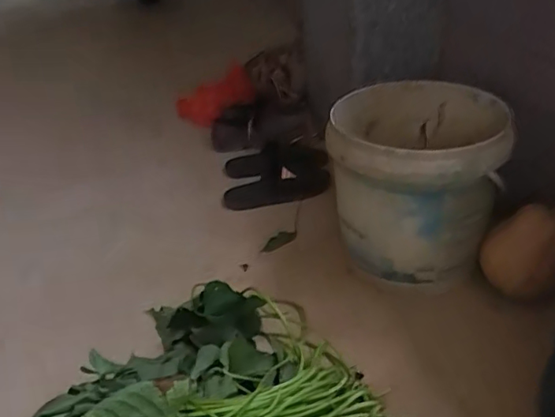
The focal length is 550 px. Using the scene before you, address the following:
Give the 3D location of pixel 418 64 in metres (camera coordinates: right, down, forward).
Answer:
(0.322, -0.329, 1.257)

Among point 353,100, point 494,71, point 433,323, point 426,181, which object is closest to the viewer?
point 426,181

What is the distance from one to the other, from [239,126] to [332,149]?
0.571 meters

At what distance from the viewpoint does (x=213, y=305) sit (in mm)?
912

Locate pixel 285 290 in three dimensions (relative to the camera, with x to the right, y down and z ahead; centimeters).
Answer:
(1.6, 15.7, 105.7)

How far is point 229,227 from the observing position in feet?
4.007

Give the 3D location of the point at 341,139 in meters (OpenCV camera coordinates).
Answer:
(0.104, -0.111, 0.887)

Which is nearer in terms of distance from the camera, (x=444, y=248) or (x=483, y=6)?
(x=444, y=248)

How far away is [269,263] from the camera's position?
1.131m

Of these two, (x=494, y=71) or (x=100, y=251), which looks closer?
(x=100, y=251)

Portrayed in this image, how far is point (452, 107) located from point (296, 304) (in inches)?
19.14

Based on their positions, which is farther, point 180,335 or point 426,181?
point 180,335

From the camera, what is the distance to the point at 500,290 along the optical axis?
95.1cm

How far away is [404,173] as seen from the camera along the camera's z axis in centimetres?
85.3

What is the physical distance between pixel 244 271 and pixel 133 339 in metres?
0.251

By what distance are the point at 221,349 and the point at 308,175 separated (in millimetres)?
629

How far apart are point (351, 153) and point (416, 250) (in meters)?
0.211

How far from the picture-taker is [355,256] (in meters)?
1.034

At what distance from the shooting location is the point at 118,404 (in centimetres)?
58.0

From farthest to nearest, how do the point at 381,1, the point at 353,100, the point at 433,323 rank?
the point at 381,1, the point at 353,100, the point at 433,323

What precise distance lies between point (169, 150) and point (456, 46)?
0.828 metres

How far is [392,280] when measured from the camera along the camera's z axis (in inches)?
39.30

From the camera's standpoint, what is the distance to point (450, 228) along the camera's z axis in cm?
91.2
